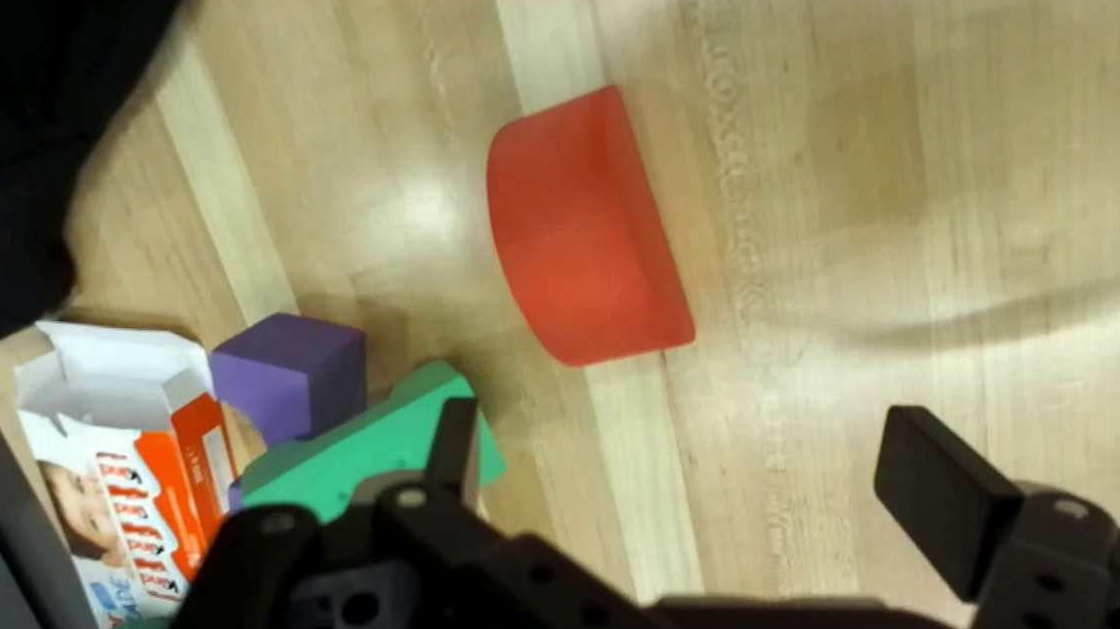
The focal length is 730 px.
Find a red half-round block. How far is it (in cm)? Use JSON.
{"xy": [581, 232], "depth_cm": 18.7}
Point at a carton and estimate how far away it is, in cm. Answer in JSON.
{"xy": [140, 487], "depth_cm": 29.8}
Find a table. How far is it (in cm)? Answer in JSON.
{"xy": [1056, 188], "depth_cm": 18.6}
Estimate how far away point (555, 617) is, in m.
0.08
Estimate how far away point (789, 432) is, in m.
0.23
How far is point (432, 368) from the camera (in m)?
0.26
